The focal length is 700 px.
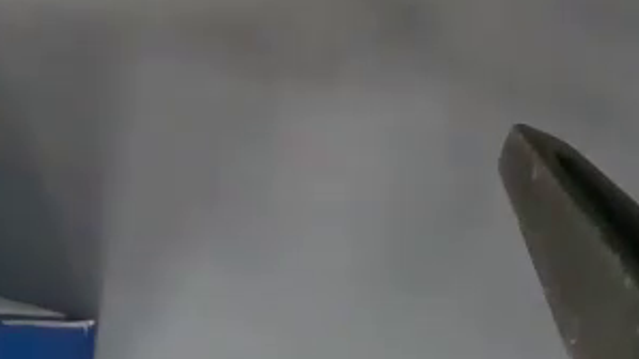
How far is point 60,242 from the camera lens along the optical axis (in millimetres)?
173

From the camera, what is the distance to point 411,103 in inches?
6.78

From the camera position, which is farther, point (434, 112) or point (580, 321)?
point (434, 112)

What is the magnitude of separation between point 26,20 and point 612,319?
15.9 centimetres

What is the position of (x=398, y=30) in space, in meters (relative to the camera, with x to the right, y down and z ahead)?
(0.018, -0.035, 0.175)

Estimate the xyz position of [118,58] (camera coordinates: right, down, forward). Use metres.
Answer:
(-0.053, -0.032, 0.182)

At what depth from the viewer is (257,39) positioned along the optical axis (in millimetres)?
179

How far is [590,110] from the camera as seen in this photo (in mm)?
169

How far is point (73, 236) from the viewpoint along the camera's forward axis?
17.3cm

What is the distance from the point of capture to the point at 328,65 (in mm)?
176

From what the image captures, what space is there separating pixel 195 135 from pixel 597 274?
0.331 feet

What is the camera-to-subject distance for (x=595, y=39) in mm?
171

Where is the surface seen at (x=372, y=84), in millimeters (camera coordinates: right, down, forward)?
(12, -22, 174)

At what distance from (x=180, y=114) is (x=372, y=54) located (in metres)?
0.049

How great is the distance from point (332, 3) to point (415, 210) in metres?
0.054

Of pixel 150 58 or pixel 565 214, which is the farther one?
pixel 150 58

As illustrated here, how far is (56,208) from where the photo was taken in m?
0.175

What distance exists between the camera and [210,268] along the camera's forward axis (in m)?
0.169

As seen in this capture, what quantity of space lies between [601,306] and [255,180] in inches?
3.46

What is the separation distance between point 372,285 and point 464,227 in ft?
0.078

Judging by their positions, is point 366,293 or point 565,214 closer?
point 565,214
